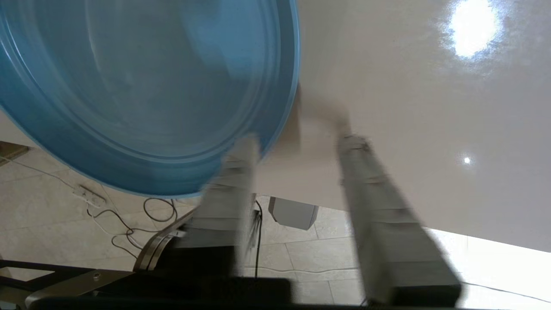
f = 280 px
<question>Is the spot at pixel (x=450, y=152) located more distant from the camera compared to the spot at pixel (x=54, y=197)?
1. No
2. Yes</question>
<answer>1</answer>
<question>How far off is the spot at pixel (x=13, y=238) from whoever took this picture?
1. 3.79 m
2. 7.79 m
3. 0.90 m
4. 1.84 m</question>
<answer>4</answer>
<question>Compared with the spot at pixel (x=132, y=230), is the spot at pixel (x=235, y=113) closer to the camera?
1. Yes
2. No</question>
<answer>1</answer>
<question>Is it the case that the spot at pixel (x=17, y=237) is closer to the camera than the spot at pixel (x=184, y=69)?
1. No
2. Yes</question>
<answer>1</answer>
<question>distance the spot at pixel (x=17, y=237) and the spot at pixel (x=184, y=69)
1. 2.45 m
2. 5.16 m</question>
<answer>1</answer>
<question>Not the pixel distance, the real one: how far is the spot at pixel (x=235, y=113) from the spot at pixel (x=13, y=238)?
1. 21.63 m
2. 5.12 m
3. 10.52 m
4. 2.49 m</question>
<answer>4</answer>
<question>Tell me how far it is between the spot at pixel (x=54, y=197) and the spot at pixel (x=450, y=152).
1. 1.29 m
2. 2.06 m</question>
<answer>2</answer>
